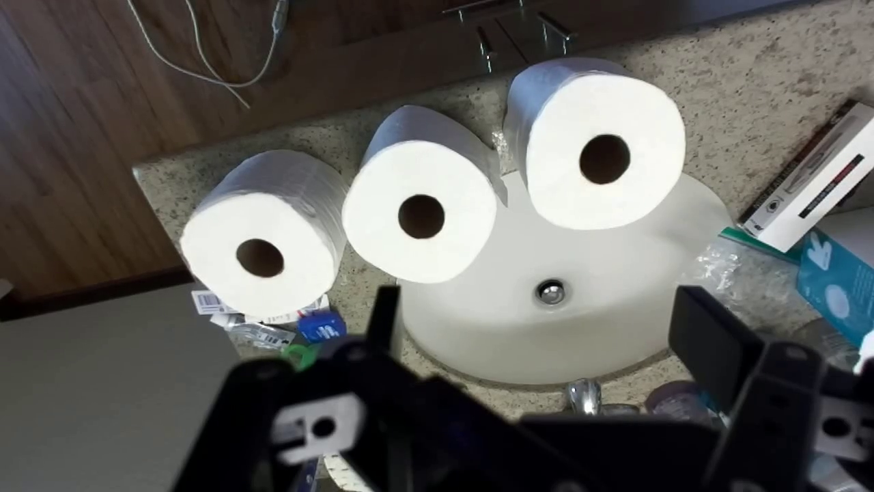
From the image, the width of the white paper tissue roll near (262, 241) is estimated at 16.7 centimetres.
